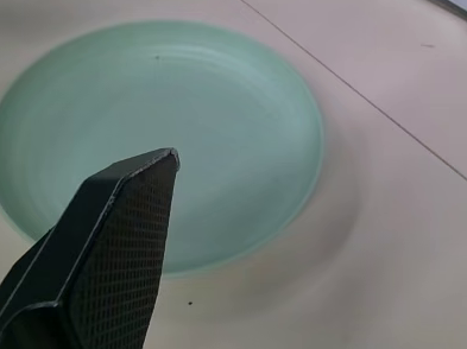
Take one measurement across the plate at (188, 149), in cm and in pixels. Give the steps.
Actual span: about 18.8 cm
Edge pixels: (1, 102), (316, 182)
Span in the image = sqrt((316 - 1)^2 + (182 - 102)^2) = 325 px
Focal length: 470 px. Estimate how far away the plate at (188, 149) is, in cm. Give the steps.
Depth = focal length * actual span / span in the image = 470 * 18.8 / 325 = 27.2 cm
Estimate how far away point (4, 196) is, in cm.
23.9
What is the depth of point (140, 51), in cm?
32.9
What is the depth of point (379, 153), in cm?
31.9
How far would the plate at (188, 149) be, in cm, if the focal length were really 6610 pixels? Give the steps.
Depth = focal length * actual span / span in the image = 6610 * 18.8 / 325 = 382.4 cm
